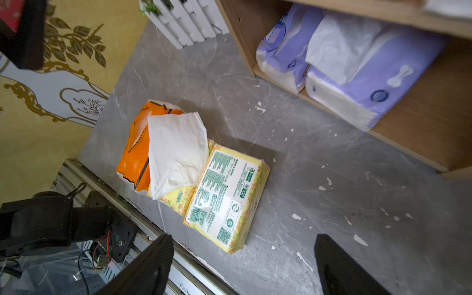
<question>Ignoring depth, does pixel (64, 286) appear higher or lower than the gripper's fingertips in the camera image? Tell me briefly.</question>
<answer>In the camera image, pixel (64, 286) appears lower than the gripper's fingertips.</answer>
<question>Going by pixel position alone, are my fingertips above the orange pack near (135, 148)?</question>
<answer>No.</answer>
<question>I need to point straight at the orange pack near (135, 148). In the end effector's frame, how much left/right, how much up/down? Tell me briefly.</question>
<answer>You'd move 19.1 cm left and 4.4 cm down.</answer>
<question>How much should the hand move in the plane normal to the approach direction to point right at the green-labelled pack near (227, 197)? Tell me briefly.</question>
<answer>Move 2.0 cm left and 7.4 cm down.</answer>
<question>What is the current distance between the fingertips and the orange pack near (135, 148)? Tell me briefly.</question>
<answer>approx 28.1 cm</answer>
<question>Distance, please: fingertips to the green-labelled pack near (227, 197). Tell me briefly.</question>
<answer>It measures 14.0 cm.</answer>
